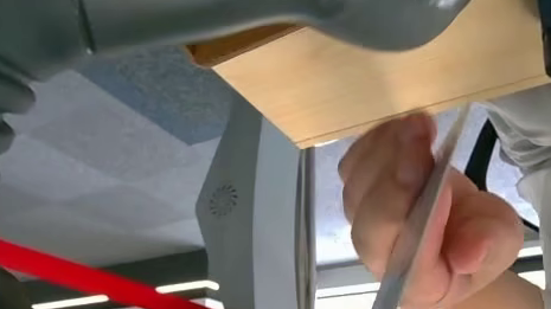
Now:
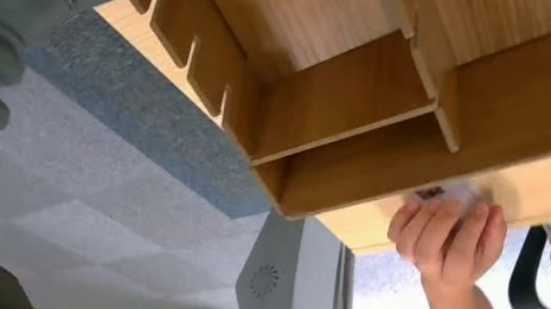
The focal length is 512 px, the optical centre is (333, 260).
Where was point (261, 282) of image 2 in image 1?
[220, 203]
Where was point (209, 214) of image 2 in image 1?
[164, 142]
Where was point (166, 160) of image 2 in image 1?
[112, 84]
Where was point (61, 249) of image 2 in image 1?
[13, 189]
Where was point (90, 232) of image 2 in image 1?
[42, 169]
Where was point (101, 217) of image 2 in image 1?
[51, 151]
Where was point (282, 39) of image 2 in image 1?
out of view
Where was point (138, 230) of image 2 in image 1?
[92, 163]
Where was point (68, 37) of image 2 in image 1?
out of view
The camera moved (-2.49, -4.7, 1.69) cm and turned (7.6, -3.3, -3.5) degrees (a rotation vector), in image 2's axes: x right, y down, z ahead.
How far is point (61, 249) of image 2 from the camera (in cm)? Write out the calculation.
Match in image 1: (13, 189)
Lens distortion: small
With the camera's turn undone = (13, 189) rotated by (-7.6, 3.3, 3.5) degrees = (59, 241)
Disparity in y = 241 − 249 = -8 px, too small to triangulate
Depth ≈ 258.8 cm
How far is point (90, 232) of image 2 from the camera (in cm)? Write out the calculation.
Match in image 1: (42, 169)
Lens distortion: small
With the camera's turn undone = (42, 169) rotated by (-7.6, 3.3, 3.5) degrees = (88, 224)
Disparity in y = 224 − 232 = -8 px, too small to triangulate
Depth ≈ 239.2 cm
